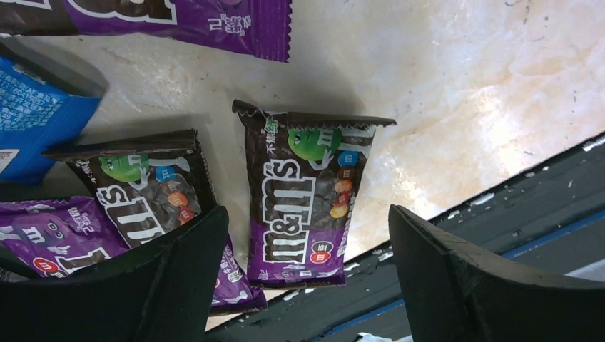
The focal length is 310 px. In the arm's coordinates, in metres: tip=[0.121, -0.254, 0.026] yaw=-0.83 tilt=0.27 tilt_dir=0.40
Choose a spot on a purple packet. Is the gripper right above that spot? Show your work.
Purple packet: pixel (242, 26)
Going straight down, the gripper lands at: (307, 211)
Gap right in the picture ≈ -0.022 m
Gap up in the picture ≈ 0.081 m
Picture right, in the arm's axes = (cos(yaw), sin(yaw)) = (cos(-0.83), sin(-0.83)) = (0.675, -0.738)
Picture up, in the arm's axes = (-sin(yaw), cos(yaw)) = (0.738, 0.675)
Move = gap right × picture right + gap up × picture up = -0.022 × (0.675, -0.738) + 0.081 × (0.738, 0.675) = (0.045, 0.071) m
New position = tip + move = (0.121, -0.254) + (0.045, 0.071) = (0.166, -0.183) m
Distance to move = √(0.045² + 0.071²) = 0.084 m
Lined up (within 0.02 m)? 0.084 ≥ 0.02, so no
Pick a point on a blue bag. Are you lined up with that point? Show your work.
Blue bag: pixel (45, 114)
Going straight down, the gripper lands at: (307, 211)
Gap right in the picture ≈ -0.096 m
Gap up in the picture ≈ 0.054 m
Picture right, in the arm's axes = (cos(yaw), sin(yaw)) = (cos(-0.83), sin(-0.83)) = (0.675, -0.738)
Picture up, in the arm's axes = (-sin(yaw), cos(yaw)) = (0.738, 0.675)
Move = gap right × picture right + gap up × picture up = -0.096 × (0.675, -0.738) + 0.054 × (0.738, 0.675) = (-0.025, 0.107) m
New position = tip + move = (0.121, -0.254) + (-0.025, 0.107) = (0.096, -0.147) m
Distance to move = √((-0.025)² + 0.107²) = 0.110 m
Lined up (within 0.02 m)? 0.110 ≥ 0.02, so no
